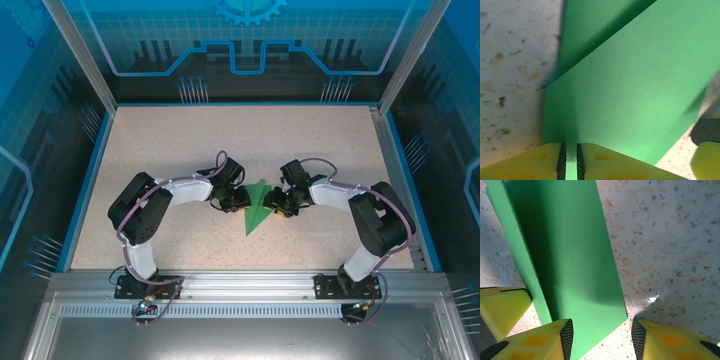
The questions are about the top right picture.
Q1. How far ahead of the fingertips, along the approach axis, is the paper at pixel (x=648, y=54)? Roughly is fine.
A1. Roughly 1 inch ahead of the tips.

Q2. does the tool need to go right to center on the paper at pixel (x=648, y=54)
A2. yes

